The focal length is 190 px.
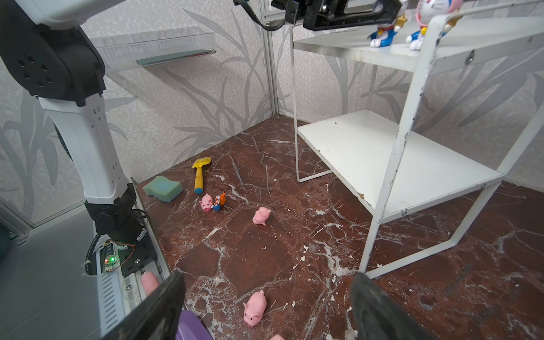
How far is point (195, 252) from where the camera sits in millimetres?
441

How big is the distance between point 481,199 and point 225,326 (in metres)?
0.460

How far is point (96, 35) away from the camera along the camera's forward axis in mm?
550

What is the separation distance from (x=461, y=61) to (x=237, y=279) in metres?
0.419

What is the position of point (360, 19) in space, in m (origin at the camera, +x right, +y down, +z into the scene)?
(0.102, -0.152, 0.204)

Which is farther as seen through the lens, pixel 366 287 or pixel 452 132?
pixel 452 132

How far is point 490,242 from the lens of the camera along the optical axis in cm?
36.4

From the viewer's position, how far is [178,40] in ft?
2.146

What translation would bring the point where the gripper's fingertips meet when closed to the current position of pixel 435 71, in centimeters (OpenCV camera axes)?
(13.4, -12.3, 5.5)

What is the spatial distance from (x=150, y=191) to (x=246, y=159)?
32.5 centimetres

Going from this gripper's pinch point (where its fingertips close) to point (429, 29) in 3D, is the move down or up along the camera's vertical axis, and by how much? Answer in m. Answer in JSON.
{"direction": "up", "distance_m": 0.147}

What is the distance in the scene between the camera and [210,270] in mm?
402

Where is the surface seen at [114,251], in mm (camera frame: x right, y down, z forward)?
(-370, 185, 470)

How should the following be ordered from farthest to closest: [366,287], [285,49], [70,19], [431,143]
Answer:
[285,49]
[431,143]
[70,19]
[366,287]

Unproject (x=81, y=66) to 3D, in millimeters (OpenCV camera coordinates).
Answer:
(-253, -135, 263)

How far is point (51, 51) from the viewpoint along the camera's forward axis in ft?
0.761

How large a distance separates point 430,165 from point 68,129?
1.872 ft

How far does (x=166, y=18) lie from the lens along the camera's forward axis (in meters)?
0.637

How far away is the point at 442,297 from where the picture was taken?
31.0 centimetres

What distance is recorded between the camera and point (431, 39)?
0.458 feet

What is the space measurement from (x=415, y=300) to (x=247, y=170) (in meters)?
0.502

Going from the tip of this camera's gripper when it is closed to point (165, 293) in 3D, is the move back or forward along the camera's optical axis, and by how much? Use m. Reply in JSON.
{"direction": "back", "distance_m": 0.017}

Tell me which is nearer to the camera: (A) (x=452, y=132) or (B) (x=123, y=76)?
(A) (x=452, y=132)

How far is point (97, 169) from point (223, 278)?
29.9 cm

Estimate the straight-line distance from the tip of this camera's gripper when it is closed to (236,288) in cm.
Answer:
32.2

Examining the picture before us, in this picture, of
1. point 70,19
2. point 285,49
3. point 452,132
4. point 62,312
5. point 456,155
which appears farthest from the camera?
point 285,49

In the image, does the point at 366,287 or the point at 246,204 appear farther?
the point at 246,204
